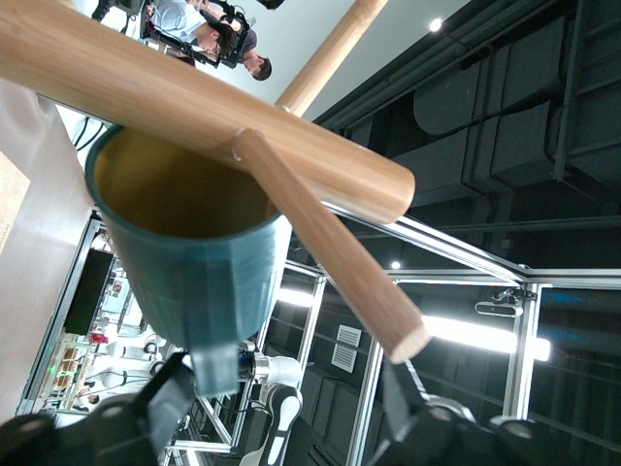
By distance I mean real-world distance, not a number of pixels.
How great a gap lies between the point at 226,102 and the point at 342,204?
0.175ft

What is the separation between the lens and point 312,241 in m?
0.082

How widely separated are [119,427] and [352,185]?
0.101 meters

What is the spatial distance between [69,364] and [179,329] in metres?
2.638

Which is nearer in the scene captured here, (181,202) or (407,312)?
(407,312)

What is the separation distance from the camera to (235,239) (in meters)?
0.099

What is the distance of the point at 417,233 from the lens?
0.845m

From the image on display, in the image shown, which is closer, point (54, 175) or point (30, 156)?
point (30, 156)

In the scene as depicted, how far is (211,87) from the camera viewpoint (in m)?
0.109

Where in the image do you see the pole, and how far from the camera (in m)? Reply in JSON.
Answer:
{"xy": [194, 97], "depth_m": 0.106}

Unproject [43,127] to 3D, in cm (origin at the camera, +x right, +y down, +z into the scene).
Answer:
(-47.6, -19.3, 65.7)

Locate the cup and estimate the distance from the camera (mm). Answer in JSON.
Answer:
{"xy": [184, 262], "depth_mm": 100}

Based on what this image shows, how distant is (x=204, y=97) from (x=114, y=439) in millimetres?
94

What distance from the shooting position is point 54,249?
1.142m

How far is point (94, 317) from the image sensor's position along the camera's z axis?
2.195 metres

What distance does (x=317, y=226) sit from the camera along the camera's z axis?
8.3 cm

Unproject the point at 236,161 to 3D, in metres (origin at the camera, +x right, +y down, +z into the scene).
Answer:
(-0.024, -0.024, 0.119)

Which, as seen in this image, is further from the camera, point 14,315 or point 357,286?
point 14,315

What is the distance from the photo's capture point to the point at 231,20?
167.7 cm
